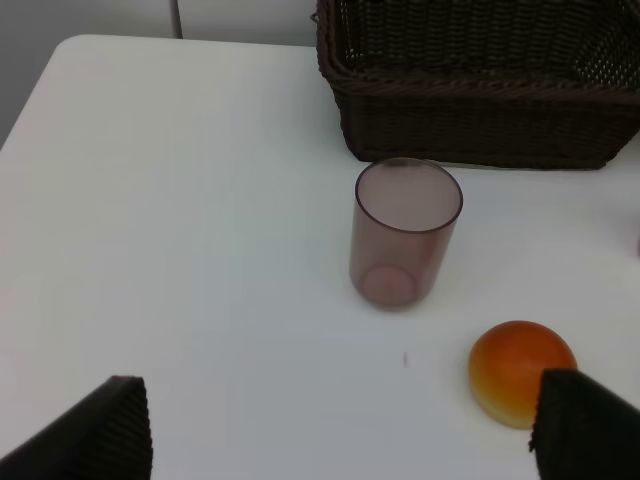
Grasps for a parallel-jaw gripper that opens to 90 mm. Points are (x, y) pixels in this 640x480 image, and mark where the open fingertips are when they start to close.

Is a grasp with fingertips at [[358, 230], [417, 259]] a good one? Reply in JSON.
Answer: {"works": false, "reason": "too_narrow"}

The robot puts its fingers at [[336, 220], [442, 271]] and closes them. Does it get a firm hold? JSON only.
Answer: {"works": true}

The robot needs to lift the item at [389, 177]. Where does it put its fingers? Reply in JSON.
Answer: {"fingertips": [[338, 208], [467, 236]]}

